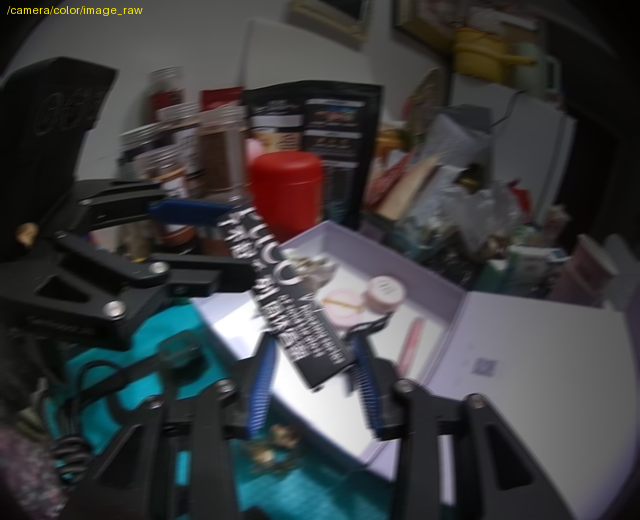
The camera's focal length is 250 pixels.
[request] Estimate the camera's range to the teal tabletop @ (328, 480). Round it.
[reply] 16 cm
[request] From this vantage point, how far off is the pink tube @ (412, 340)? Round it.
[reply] 25 cm
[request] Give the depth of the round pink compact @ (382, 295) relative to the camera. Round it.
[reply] 29 cm
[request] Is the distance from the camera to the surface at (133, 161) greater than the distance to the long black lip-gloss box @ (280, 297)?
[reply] yes
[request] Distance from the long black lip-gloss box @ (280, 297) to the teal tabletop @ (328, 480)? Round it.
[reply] 17 cm
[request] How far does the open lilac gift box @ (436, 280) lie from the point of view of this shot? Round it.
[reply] 28 cm
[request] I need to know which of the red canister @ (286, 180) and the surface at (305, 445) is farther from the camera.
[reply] the red canister @ (286, 180)
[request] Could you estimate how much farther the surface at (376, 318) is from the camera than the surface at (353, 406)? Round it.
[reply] 8 cm
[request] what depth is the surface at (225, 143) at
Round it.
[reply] 24 cm
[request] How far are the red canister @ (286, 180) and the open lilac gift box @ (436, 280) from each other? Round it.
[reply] 22 cm
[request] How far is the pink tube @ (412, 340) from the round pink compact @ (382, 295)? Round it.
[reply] 7 cm
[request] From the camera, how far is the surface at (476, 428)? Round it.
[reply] 5 cm
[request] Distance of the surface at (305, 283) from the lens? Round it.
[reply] 28 cm
